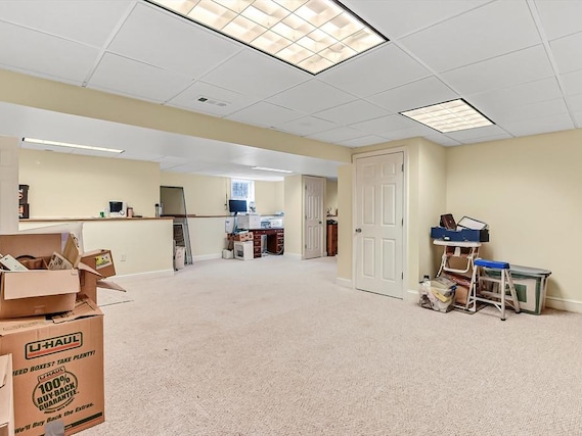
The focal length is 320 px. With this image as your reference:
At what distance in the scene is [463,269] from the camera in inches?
182

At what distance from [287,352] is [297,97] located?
235 centimetres

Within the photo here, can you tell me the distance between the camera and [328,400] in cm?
219

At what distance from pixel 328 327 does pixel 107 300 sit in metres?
3.17

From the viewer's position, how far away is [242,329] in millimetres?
3471

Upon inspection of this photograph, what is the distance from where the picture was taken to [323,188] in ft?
29.7

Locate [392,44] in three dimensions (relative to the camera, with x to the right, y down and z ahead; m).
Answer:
(0.64, -1.10, 2.03)

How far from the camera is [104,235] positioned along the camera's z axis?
5518 mm

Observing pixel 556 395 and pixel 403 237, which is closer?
pixel 556 395

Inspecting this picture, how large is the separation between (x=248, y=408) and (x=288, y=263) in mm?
5634

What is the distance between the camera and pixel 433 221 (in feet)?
16.0

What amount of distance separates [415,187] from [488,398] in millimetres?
2916

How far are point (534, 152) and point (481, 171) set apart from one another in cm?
66

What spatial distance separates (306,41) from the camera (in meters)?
2.04

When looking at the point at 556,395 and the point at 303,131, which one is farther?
the point at 303,131

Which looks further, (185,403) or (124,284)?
(124,284)

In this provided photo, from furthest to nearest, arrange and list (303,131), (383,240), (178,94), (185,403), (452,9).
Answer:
(383,240)
(303,131)
(178,94)
(185,403)
(452,9)

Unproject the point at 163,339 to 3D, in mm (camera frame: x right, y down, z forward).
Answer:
(-1289, 1223, 3168)

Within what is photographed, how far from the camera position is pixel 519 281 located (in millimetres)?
4151

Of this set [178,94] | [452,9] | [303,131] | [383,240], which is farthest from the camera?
[383,240]

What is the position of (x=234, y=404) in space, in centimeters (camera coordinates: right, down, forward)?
(-38, 126, 213)

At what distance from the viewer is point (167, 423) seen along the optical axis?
194cm

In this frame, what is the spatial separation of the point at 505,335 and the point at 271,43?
141 inches
